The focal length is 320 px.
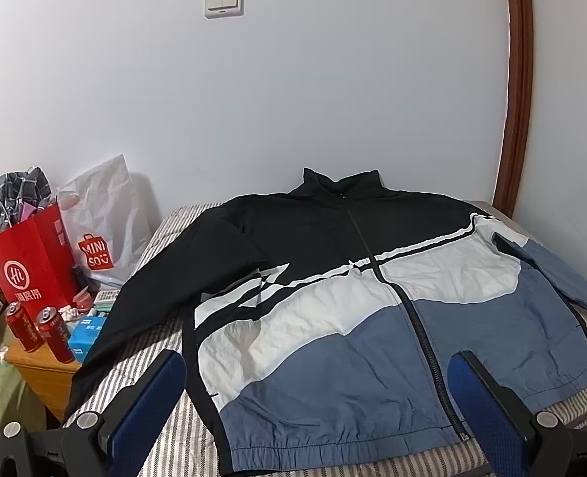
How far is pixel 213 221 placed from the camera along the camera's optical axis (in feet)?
1.907

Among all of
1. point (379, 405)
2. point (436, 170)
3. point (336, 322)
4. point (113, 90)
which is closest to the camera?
point (379, 405)

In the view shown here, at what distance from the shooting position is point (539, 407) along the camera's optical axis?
22.8cm

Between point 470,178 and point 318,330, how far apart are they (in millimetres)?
688

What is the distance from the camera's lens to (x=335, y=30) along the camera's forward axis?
0.590 metres

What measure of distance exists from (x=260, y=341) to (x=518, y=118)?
2.875 feet

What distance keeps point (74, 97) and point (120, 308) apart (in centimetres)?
57.6

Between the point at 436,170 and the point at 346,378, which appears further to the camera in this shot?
the point at 436,170

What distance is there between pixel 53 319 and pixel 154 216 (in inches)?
14.91

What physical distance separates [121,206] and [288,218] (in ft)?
1.295

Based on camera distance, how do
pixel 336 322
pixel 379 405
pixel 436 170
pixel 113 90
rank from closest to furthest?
pixel 379 405
pixel 336 322
pixel 113 90
pixel 436 170

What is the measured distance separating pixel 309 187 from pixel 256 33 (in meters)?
0.384

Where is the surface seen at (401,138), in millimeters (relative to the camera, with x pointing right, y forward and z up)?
(262, 720, 252)

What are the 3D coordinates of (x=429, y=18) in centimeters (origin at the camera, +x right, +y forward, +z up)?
(31.3, 57.1, 54.2)

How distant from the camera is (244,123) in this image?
2.244 feet

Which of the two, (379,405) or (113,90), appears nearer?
(379,405)

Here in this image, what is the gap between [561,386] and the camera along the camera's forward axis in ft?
0.777

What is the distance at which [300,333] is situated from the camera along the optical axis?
35.6 cm

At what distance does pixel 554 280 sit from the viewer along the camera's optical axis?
376 mm

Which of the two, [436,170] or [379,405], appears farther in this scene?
[436,170]

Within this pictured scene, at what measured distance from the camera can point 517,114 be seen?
2.197ft

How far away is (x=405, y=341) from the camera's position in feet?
1.033

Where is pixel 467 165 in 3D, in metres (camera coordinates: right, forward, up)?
(0.474, 0.759, 0.211)
